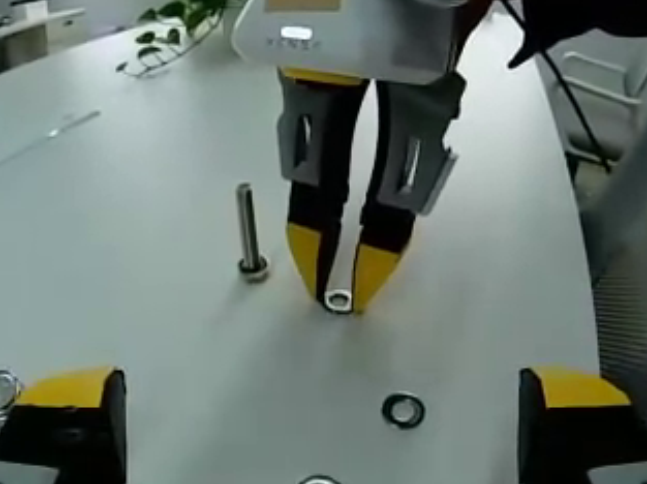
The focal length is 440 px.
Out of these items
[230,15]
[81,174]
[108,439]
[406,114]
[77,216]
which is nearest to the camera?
[108,439]

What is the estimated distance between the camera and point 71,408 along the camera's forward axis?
3.28 inches

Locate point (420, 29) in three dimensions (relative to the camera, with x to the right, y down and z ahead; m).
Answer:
(0.030, -0.064, 0.120)

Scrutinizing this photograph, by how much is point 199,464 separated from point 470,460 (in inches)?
4.50

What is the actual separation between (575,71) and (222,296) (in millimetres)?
1682

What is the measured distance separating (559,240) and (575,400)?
236 mm

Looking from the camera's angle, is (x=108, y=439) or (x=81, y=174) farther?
(x=81, y=174)

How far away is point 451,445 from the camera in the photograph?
173mm

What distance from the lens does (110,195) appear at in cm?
34.3

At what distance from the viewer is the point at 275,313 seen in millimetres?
240

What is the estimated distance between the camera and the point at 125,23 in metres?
3.21

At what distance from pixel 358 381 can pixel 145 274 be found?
15.0cm

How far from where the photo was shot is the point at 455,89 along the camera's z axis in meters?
0.17

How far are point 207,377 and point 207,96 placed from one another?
45.8cm

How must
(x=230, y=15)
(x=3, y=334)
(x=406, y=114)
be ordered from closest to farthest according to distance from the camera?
(x=406, y=114), (x=3, y=334), (x=230, y=15)

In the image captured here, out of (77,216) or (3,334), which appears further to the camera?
(77,216)

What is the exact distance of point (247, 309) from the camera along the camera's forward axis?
0.794ft

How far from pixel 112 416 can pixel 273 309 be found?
0.16 metres

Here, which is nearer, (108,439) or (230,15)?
(108,439)

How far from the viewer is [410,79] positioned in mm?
132

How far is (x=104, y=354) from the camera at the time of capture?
0.21 meters

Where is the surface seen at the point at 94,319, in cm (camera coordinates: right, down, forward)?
(-13.2, 4.9, 22.8)

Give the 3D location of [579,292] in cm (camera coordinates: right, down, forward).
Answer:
(16.5, 3.7, 24.7)
